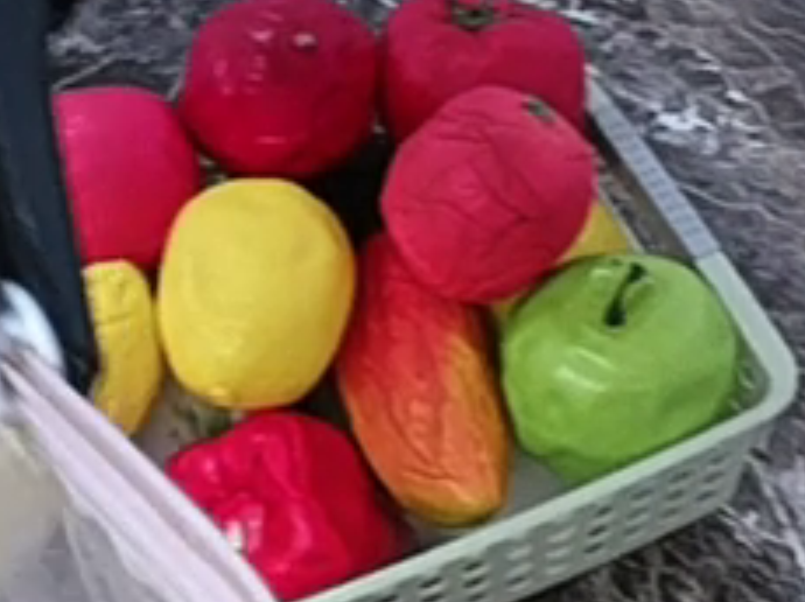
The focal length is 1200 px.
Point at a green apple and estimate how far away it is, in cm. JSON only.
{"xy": [621, 355], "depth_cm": 35.4}
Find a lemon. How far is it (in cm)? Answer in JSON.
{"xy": [257, 274], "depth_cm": 36.7}
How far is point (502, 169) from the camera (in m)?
0.361
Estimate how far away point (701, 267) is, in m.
0.392
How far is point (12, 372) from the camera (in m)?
0.117
